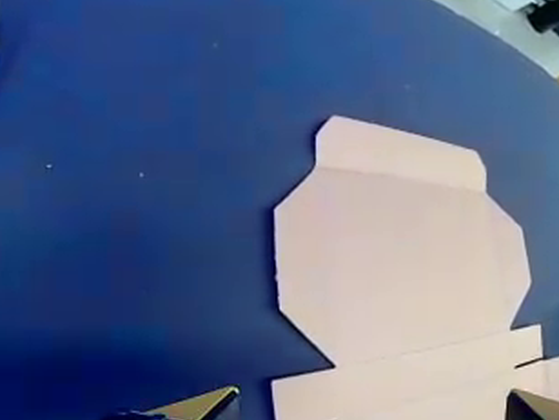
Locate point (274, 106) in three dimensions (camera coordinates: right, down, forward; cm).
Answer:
(-0.6, -7.5, 27.3)

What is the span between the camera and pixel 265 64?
28.2cm

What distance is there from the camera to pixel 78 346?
181 mm

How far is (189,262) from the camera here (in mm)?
219

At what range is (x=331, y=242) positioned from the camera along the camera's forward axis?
25.4cm

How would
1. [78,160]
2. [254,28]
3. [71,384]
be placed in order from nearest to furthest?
[71,384] → [78,160] → [254,28]

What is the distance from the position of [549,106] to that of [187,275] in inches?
22.35

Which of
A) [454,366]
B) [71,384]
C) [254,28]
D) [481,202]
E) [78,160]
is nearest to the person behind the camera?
[71,384]

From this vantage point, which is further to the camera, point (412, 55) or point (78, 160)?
point (412, 55)

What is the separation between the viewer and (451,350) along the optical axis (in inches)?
10.42

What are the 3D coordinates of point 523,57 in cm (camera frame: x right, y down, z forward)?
(36.6, -26.0, 48.6)

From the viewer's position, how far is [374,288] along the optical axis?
25.6cm

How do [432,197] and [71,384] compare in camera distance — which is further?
[432,197]

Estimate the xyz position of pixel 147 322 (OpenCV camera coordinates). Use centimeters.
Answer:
(-7.6, 5.9, 20.0)

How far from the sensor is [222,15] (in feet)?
0.924

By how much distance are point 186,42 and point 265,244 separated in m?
0.160

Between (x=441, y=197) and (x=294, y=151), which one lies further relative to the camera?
(x=441, y=197)

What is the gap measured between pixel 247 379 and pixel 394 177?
187 mm

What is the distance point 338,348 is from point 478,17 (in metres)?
2.543

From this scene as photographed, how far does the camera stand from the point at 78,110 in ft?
0.719

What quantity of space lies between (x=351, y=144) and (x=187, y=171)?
12.3cm

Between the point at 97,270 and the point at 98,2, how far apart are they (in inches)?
7.93

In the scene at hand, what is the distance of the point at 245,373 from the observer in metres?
0.209
